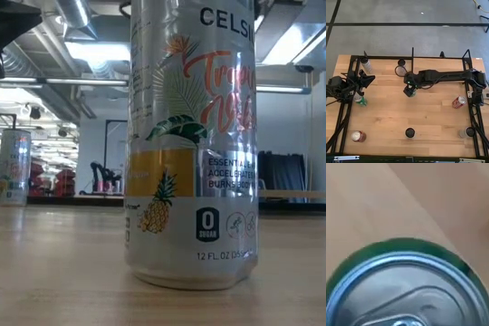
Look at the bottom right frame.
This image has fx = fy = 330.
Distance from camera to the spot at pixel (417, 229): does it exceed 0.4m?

No.

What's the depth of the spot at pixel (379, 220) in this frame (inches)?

8.9

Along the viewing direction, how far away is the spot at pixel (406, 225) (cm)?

22.8

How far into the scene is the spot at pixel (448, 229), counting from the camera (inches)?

9.0

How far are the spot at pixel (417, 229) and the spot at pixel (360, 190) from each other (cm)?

4.8

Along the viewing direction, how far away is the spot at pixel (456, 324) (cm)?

10.9

